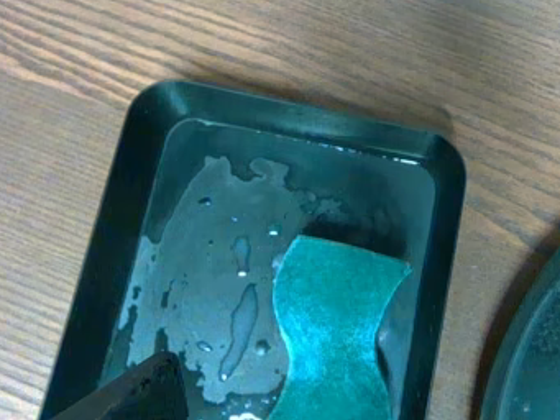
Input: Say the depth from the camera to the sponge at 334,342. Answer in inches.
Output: 11
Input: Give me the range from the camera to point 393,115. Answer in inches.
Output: 13
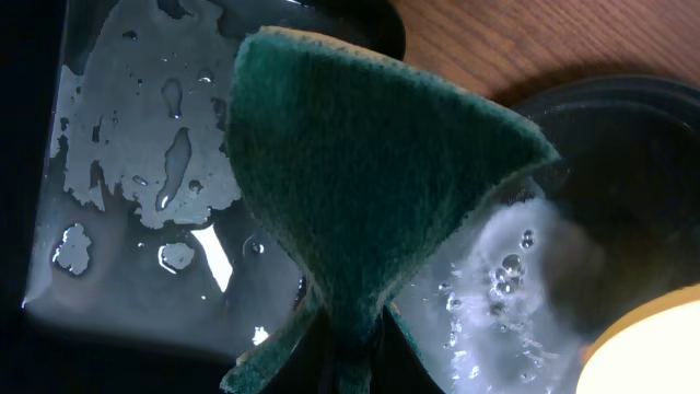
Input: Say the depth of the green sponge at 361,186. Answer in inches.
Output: 3
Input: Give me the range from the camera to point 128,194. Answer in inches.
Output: 9
